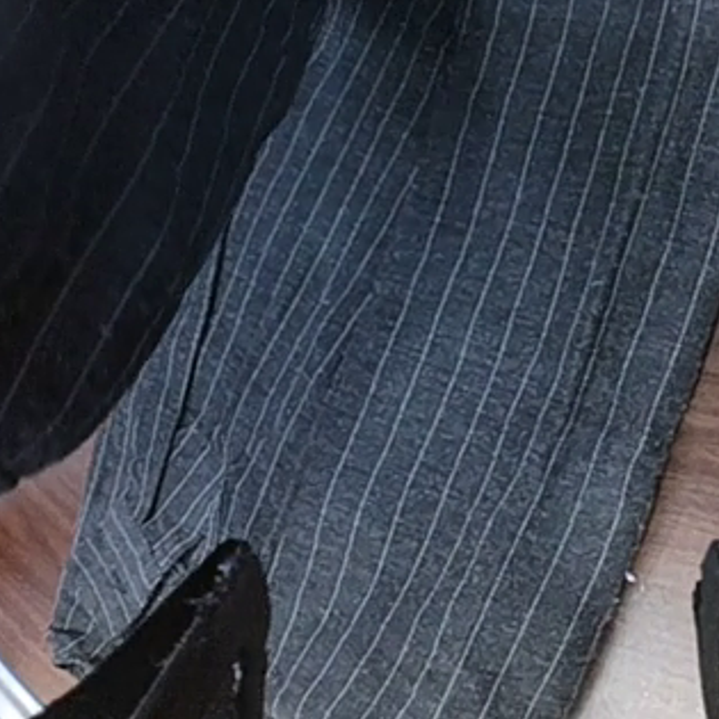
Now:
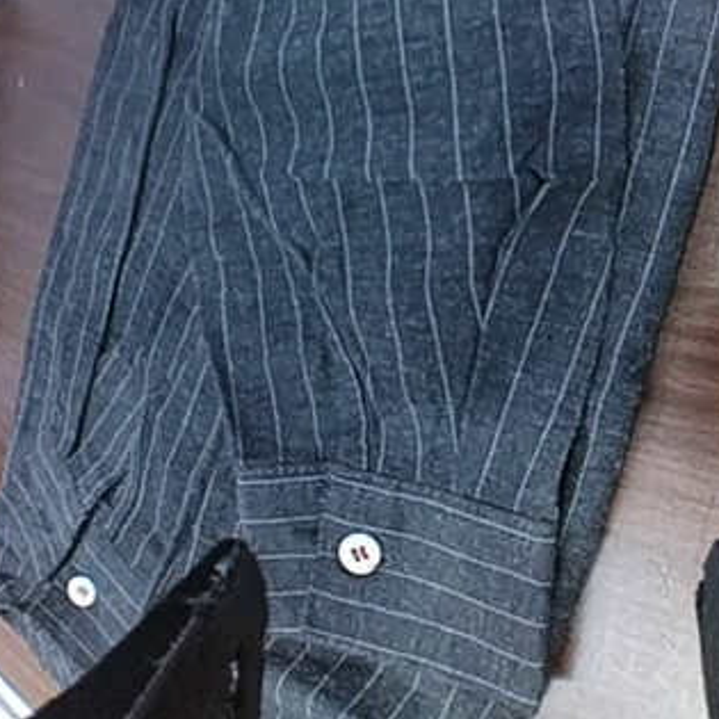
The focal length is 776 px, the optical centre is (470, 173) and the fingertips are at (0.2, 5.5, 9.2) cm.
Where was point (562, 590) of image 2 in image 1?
[586, 638]
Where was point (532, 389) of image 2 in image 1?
[567, 467]
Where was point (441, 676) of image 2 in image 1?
[471, 708]
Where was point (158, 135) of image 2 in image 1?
[233, 230]
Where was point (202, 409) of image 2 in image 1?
[278, 481]
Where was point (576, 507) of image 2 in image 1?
[602, 566]
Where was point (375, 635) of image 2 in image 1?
[413, 677]
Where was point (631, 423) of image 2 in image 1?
[654, 491]
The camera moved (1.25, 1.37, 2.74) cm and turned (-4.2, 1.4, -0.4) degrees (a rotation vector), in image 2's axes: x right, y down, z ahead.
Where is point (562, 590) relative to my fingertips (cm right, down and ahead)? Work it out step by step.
Same point in image 1: (586, 638)
Lens distortion: too large to triangulate
Estimated depth ≈ 17.0 cm
Right of the camera ≈ 2.3 cm
Down from the camera ≈ 10.2 cm
Offset = (right, down, depth) - fingertips = (2.3, 10.2, 17.0) - (0.2, 5.5, 9.2) = (2.1, 4.7, 7.8) cm
Between the fingers? no
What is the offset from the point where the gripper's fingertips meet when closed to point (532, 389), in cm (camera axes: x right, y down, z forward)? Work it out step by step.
Same point in image 1: (567, 467)
Lens distortion: too large to triangulate
Estimated depth ≈ 18.2 cm
Right of the camera = (x - centre x) · depth / focal length = (532 - 470) · 18.2 / 776 = 1.5 cm
Down from the camera = (y - centre y) · depth / focal length = (389 - 173) · 18.2 / 776 = 5.1 cm
Offset = (right, down, depth) - fingertips = (1.5, 5.1, 18.2) - (0.2, 5.5, 9.2) = (1.3, -0.4, 9.0) cm
Between the fingers? no
